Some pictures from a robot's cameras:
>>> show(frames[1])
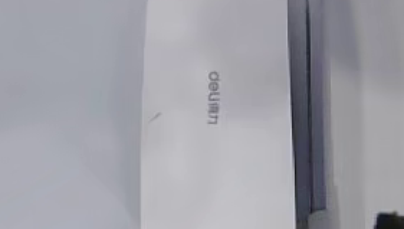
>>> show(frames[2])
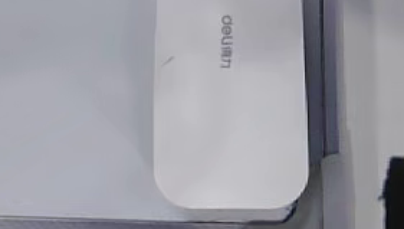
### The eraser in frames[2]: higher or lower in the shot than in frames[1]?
higher

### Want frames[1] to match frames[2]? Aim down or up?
down

